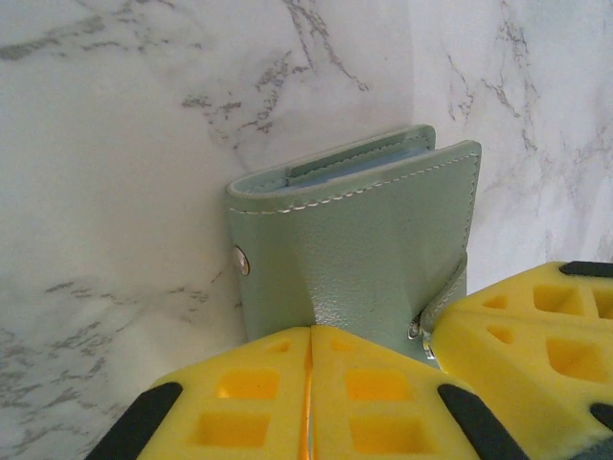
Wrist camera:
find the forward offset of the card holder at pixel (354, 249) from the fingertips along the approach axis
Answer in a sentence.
Counting only the direction the gripper points, the card holder at pixel (354, 249) is ahead of the jaw tips by 0.6 cm.

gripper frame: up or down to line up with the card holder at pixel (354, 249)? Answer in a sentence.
In the gripper's frame, the vertical direction toward the card holder at pixel (354, 249) is up.

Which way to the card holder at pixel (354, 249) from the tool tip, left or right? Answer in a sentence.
To center on the card holder at pixel (354, 249), the arm must translate right.

